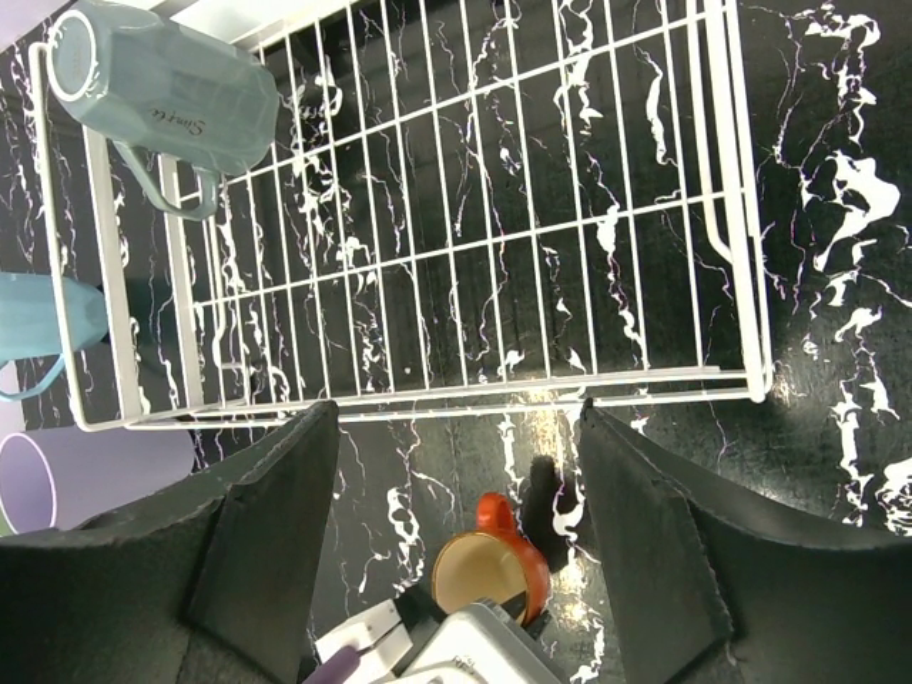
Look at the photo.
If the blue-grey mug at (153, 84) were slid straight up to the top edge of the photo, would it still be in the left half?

yes

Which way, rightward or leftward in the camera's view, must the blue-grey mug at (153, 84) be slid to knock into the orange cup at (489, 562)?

rightward

